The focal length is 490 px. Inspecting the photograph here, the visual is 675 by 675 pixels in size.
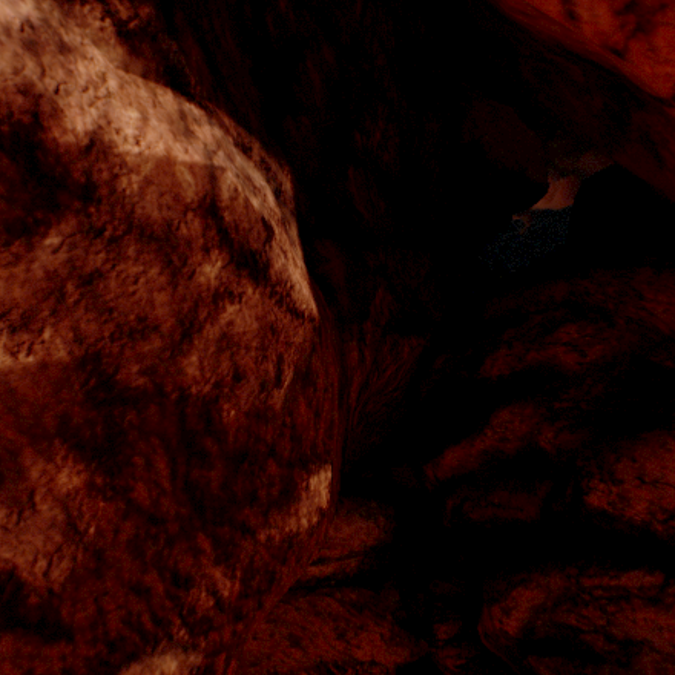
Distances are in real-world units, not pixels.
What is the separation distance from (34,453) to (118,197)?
60.5 inches

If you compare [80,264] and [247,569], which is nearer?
[80,264]

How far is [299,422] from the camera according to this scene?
15.3 feet

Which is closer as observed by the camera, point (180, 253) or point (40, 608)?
point (40, 608)

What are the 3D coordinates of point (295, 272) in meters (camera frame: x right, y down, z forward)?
(-0.37, -0.58, 4.77)

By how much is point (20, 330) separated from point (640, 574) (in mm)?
6374

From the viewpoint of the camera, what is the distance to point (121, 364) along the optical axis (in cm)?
305

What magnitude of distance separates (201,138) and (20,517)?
2.82 metres

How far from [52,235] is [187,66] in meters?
2.14

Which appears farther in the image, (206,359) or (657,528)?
(657,528)

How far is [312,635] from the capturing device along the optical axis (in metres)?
9.38

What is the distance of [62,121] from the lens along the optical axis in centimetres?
292

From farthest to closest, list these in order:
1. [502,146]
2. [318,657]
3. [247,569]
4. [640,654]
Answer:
1. [502,146]
2. [318,657]
3. [640,654]
4. [247,569]

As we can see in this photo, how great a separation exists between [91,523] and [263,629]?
7.99 metres

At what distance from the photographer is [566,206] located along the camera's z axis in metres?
21.1

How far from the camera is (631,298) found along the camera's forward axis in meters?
6.87

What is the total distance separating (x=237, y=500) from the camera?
13.1ft

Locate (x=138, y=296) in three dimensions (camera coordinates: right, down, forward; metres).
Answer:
(-1.20, -0.22, 3.18)

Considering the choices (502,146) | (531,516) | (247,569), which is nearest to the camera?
(247,569)

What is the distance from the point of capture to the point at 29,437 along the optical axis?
2621mm

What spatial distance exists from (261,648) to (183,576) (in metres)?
7.10

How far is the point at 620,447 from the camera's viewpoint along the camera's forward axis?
5.84m

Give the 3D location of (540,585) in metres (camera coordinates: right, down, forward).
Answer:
(2.78, 3.39, 6.15)
